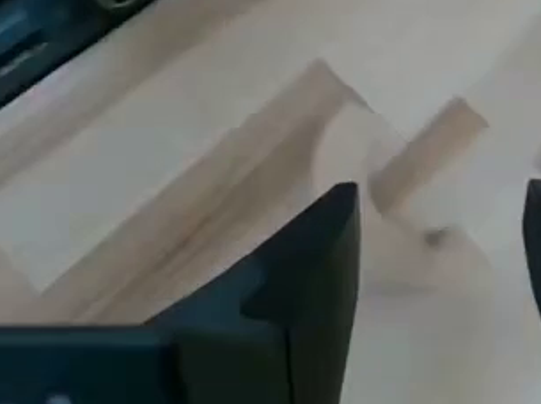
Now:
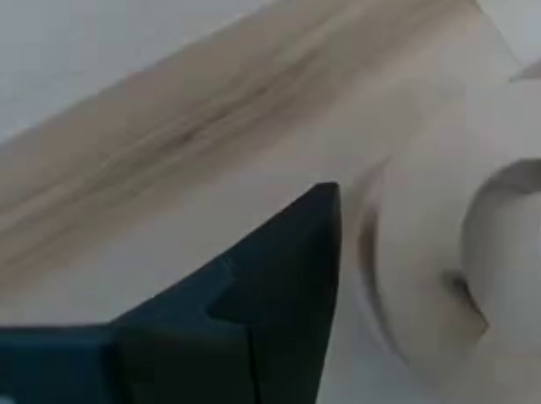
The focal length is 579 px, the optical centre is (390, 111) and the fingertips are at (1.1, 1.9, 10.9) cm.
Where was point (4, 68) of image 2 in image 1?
[55, 222]
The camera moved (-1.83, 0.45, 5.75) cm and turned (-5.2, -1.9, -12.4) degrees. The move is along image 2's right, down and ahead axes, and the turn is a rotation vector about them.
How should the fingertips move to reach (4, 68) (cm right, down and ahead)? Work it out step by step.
In image 1: (55, 222)
Lens distortion: small
Without the rotation = (55, 222) rotated by (5.2, 1.9, 12.4) degrees = (72, 97)
Shift in x = 72 - 4 = 68 px
Pixels from centre = 72 - 390 = -318 px
Depth = (focal length * move right - pixels from centre * move ahead) / shift = (579 * (-1.83) - (-318) * 5.75) / 68 = (-1059.57 - (-1828.5)) / 68 = 768.93 / 68 = 11.3 cm
Right of the camera = (x - centre x) * depth / focal length = (4 - 390) * 11.3 / 579 = -7.5 cm
Down from the camera = (y - centre y) * depth / focal length = (68 - 111) * 11.3 / 579 = -0.8 cm
From the fingertips = (right, down, depth) - fingertips = (-7.5, -0.8, 11.3) - (1.1, 1.9, 10.9) = (-8.6, -2.7, 0.4) cm
If I closed now, would that point be between the fingertips? no
